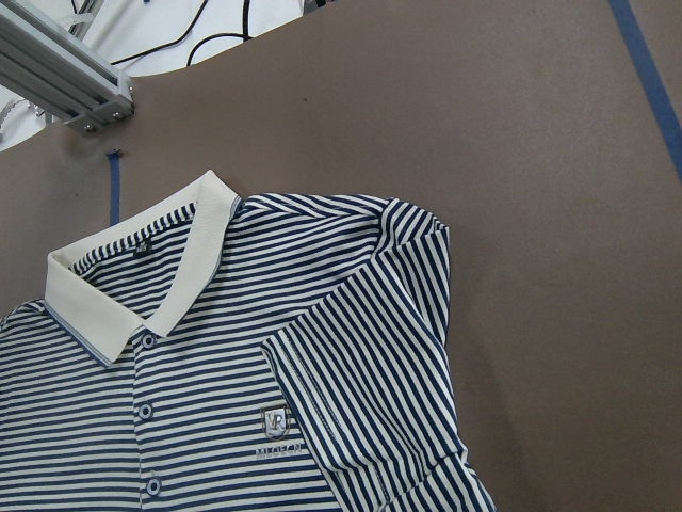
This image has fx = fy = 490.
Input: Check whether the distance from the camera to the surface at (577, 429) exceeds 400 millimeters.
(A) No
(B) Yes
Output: (A) No
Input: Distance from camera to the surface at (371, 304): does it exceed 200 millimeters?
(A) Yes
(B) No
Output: (A) Yes
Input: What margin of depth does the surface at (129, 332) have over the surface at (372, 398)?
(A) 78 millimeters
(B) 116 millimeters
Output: (A) 78 millimeters
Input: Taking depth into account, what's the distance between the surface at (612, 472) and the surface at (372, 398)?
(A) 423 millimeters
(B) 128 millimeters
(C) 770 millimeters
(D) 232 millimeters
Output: (B) 128 millimeters
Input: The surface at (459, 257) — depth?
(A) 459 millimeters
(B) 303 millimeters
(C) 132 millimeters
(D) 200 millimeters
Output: (B) 303 millimeters
